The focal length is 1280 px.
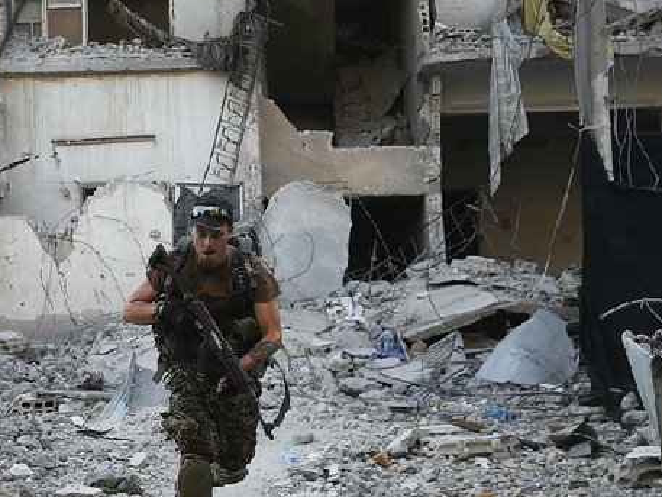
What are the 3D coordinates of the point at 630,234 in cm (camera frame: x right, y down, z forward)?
(224, -11, 954)

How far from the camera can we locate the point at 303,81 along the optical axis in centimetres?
2105

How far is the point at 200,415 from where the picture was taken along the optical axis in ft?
17.9

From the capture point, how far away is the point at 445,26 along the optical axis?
17.6 meters

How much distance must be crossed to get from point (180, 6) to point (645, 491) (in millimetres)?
13376

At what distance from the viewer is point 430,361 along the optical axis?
1289 centimetres

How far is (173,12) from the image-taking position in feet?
61.7

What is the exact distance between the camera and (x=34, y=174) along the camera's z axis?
18329 millimetres

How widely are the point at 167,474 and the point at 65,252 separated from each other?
9.24 metres

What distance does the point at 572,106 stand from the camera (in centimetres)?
1875

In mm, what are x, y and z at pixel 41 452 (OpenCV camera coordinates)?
(-2077, 1464, 9215)

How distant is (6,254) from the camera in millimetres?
17318

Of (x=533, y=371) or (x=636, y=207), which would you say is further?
(x=533, y=371)

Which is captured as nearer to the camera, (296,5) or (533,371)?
(533,371)

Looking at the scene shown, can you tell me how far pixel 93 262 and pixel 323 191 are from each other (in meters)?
3.27

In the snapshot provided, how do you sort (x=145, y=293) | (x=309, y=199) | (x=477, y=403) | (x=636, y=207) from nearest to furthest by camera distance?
(x=145, y=293), (x=636, y=207), (x=477, y=403), (x=309, y=199)

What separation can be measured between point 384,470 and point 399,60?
43.1ft

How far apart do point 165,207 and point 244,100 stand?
2069 mm

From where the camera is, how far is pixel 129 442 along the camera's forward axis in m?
9.87

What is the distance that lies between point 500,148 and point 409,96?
10.7ft

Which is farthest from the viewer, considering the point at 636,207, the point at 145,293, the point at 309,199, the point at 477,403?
the point at 309,199

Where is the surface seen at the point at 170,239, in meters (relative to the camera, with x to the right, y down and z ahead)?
(-2.16, -0.12, 17.24)
